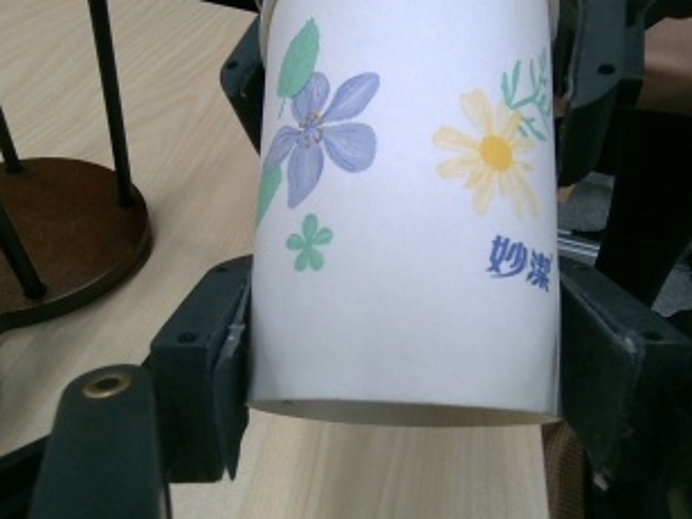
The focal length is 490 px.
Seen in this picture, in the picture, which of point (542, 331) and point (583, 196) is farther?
point (583, 196)

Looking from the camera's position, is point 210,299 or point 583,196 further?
point 583,196

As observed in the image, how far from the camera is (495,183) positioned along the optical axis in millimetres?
74

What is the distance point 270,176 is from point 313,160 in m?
0.010

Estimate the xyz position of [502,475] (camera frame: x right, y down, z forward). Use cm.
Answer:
(5.9, 8.2, 18.3)

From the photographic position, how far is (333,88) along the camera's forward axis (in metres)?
0.077

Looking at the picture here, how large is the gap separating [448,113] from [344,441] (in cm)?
14.4

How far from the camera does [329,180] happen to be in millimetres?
75

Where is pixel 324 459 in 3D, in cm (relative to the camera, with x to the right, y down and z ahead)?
(-0.8, 7.3, 17.9)

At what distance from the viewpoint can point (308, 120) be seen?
7.8 centimetres

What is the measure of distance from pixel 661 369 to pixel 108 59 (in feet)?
0.698

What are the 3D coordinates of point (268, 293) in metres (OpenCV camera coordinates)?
(-0.012, 0.005, 0.079)

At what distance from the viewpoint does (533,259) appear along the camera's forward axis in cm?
7.6

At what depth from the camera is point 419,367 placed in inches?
2.65

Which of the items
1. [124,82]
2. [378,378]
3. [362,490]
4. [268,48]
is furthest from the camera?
[124,82]

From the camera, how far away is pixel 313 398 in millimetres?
70

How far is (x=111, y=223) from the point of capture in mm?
234

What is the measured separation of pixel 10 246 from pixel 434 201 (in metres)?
0.172

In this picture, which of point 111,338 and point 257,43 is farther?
point 111,338

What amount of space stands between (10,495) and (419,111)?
76 millimetres

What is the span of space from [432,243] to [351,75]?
29mm

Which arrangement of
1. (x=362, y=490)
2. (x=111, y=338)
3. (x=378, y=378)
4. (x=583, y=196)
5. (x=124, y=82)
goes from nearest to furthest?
(x=378, y=378) → (x=362, y=490) → (x=111, y=338) → (x=124, y=82) → (x=583, y=196)

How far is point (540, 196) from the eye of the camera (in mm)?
79
